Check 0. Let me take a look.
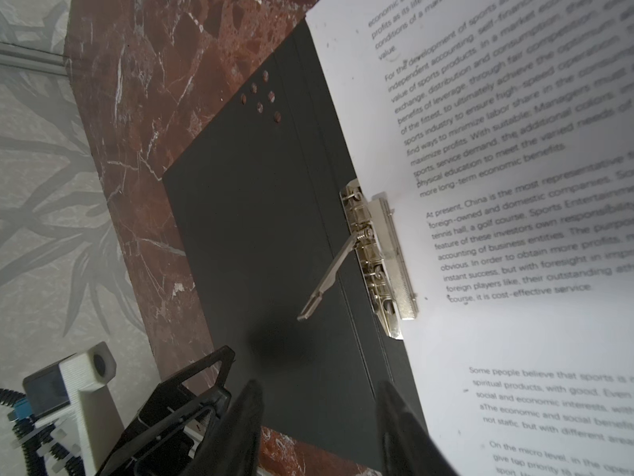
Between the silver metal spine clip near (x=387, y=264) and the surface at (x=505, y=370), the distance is 3.0 inches.
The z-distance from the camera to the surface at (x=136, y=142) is 14.9 inches.
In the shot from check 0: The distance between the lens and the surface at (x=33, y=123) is 21.1 inches.
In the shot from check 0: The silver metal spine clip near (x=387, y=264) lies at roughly 6.5 inches from the camera.
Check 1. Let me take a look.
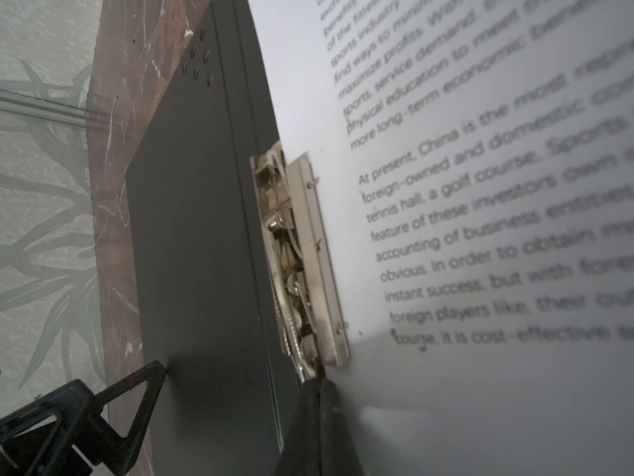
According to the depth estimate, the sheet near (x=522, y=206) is 2.2 inches from the camera.
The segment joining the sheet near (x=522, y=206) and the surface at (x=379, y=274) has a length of 1.5 inches.
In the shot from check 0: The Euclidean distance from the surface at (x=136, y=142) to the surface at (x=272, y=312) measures 12.4 inches.
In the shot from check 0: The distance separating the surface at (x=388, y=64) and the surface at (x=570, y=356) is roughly 6.2 inches.
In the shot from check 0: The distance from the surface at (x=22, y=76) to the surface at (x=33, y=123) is 3.5 inches.
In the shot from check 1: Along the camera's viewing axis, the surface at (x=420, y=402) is 2.8 inches out.
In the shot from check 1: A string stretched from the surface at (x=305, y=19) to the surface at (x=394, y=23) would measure 1.6 inches.
